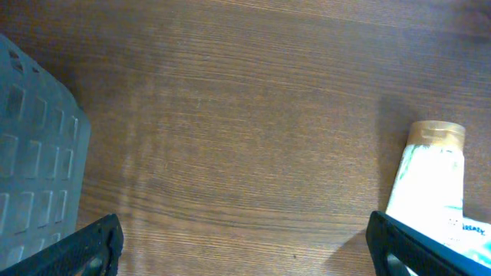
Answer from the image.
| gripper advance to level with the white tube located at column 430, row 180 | 139 mm |
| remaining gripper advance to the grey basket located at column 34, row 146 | 96 mm |
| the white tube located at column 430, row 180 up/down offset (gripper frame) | 78 mm down |
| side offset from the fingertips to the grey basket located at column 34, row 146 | 162 mm left |
